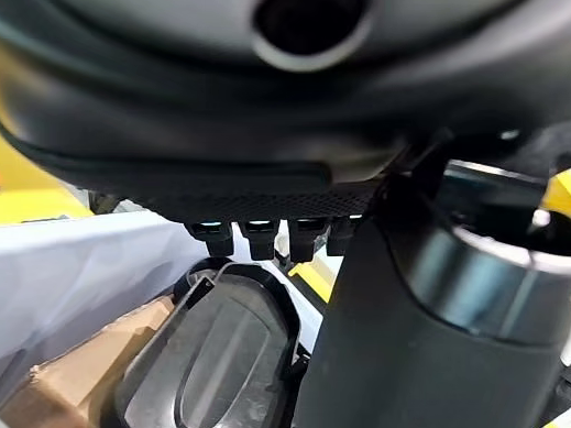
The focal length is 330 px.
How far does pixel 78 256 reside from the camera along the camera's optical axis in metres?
0.221

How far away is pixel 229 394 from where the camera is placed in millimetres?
273

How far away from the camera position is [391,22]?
0.157ft

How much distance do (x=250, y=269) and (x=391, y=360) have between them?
1.108ft

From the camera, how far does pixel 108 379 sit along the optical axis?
24.5cm

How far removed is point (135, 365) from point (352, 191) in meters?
0.234

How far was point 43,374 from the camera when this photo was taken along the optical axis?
0.237 m

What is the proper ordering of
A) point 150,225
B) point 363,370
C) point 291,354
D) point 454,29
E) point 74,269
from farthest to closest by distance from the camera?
point 291,354, point 150,225, point 74,269, point 363,370, point 454,29

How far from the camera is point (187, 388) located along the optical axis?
24.5 cm

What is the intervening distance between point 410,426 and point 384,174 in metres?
0.052

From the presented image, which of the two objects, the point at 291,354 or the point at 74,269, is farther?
the point at 291,354

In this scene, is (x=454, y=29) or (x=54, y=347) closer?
(x=454, y=29)

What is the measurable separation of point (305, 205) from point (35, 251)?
171 mm

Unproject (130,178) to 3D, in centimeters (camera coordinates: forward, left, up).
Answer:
(6.7, 3.1, 0.7)

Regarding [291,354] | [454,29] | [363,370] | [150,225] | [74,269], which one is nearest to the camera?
[454,29]

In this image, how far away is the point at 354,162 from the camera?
66mm

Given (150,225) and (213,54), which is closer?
(213,54)

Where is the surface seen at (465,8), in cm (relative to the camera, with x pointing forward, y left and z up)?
(4.6, -2.3, 2.7)

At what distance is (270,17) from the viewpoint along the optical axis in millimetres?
48

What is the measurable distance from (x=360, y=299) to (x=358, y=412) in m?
0.024

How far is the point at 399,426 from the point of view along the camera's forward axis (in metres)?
0.065

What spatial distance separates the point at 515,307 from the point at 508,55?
1.55 inches

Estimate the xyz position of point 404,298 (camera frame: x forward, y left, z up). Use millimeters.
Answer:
(62, -23, -16)
